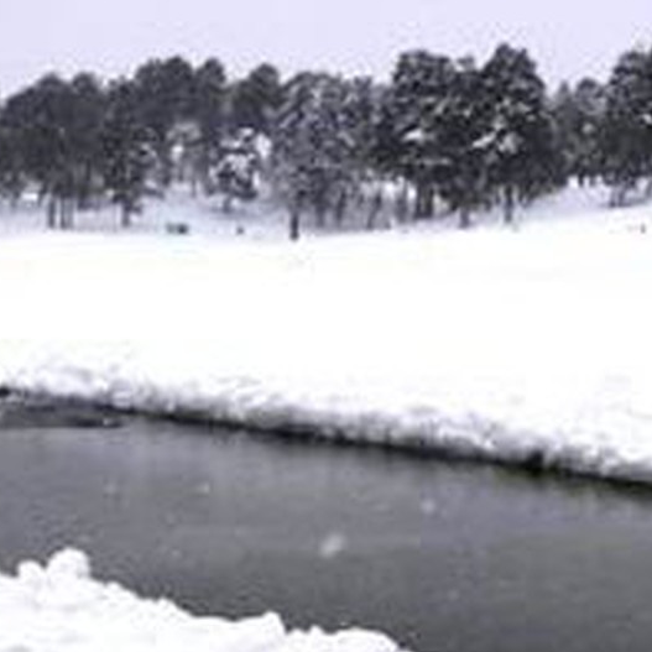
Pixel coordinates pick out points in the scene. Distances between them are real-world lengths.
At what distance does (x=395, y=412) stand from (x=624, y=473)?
511 centimetres

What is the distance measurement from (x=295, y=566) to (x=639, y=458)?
658cm

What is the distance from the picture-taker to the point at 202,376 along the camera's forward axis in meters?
29.9

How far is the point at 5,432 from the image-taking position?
1065 inches

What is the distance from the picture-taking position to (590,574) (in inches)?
600

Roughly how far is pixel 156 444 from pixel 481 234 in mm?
47539

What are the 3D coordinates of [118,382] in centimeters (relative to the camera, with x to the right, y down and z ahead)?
(-404, 113, 3137)

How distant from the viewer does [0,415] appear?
96.7 feet

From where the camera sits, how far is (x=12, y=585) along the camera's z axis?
13.2m

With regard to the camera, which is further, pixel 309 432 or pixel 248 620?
pixel 309 432

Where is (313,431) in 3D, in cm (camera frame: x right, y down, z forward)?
(-20, 174, 2611)

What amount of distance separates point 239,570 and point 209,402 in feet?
42.2

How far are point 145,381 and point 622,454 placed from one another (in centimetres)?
1226

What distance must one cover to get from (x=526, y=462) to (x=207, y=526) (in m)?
5.83

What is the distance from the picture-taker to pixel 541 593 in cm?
1455

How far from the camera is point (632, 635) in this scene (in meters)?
12.9

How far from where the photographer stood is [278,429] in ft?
87.6

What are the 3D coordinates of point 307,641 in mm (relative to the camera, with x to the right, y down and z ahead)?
(-137, 2231, 11112)

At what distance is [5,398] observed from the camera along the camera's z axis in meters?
32.2
